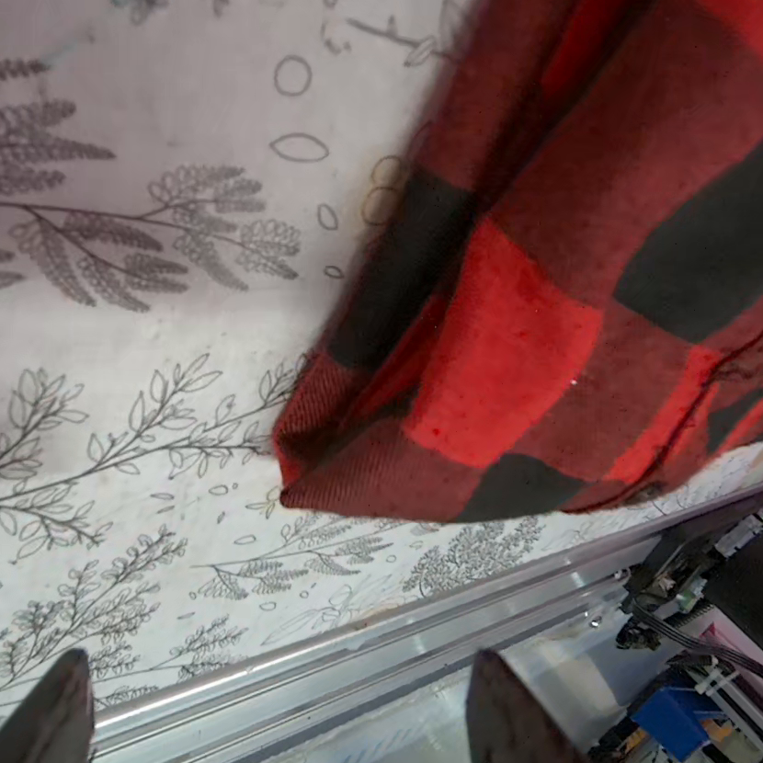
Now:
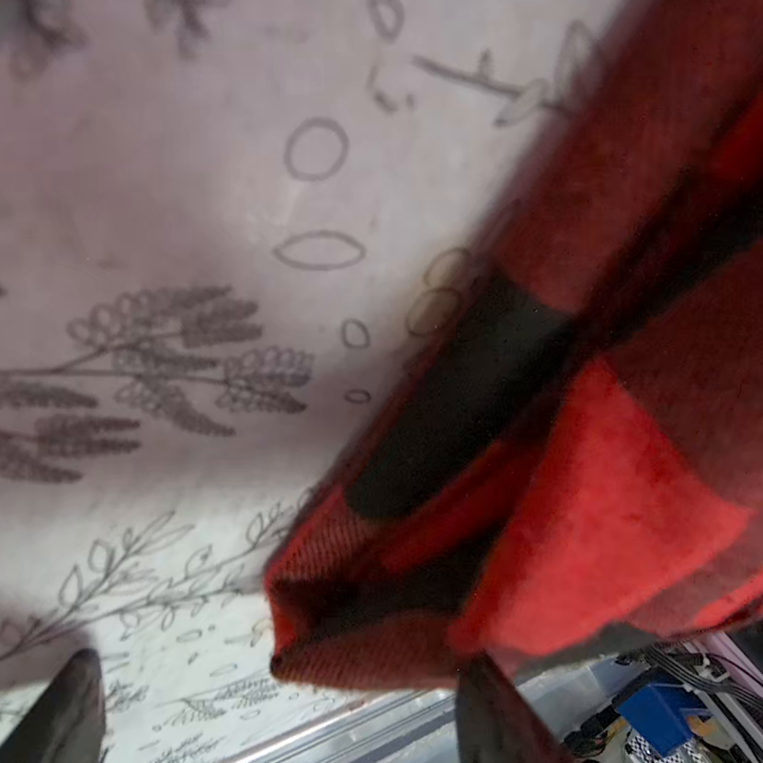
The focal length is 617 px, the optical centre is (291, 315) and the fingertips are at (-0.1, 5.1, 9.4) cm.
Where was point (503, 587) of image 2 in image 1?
[433, 381]
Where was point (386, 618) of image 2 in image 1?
[360, 435]
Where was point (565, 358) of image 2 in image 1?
[469, 227]
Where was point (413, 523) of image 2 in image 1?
[378, 374]
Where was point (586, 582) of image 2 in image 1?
[495, 385]
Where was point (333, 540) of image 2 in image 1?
[323, 390]
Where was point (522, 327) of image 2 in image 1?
[437, 202]
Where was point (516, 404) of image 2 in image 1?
[441, 265]
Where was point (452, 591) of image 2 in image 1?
[403, 403]
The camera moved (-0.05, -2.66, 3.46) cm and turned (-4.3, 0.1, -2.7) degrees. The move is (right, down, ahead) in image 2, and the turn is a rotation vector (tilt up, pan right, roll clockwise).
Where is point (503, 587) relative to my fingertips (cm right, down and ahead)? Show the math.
In image 1: (433, 381)
Lens distortion: small
Without the rotation = (433, 381) rotated by (4.3, -0.1, 2.7) degrees = (429, 341)
Shift in y = 341 - 587 = -246 px
Pixels from centre = 341 - 315 = 26 px
Depth = (focal length × move down - pixels from centre × move ahead) / shift = (617 × (-2.66) - 26 × 3.46) / (-246) = (-1641.22 - 89.96) / (-246) = -1731.18 / (-246) = 7.0 cm
Right of the camera ≈ 2.4 cm
Down from the camera ≈ 2.9 cm
From the fingertips = (right, down, depth) - fingertips = (2.4, 2.9, 7.0) - (-0.1, 5.1, 9.4) = (2.5, -2.2, -2.4) cm
Between the fingers? no
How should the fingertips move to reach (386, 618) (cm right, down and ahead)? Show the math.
In image 1: (360, 435)
Lens distortion: small
Without the rotation = (360, 435) rotated by (4.3, -0.1, 2.7) degrees = (354, 391)
Shift in y = 391 - 618 = -227 px
Pixels from centre = 391 - 315 = 76 px
Depth = (focal length × move down - pixels from centre × move ahead) / shift = (617 × (-2.66) - 76 × 3.46) / (-227) = (-1641.22 - 262.96) / (-227) = -1904.18 / (-227) = 8.4 cm
Right of the camera ≈ 1.3 cm
Down from the camera ≈ 3.8 cm
From the fingertips = (right, down, depth) - fingertips = (1.3, 3.8, 8.4) - (-0.1, 5.1, 9.4) = (1.4, -1.3, -1.0) cm
Between the fingers? maybe
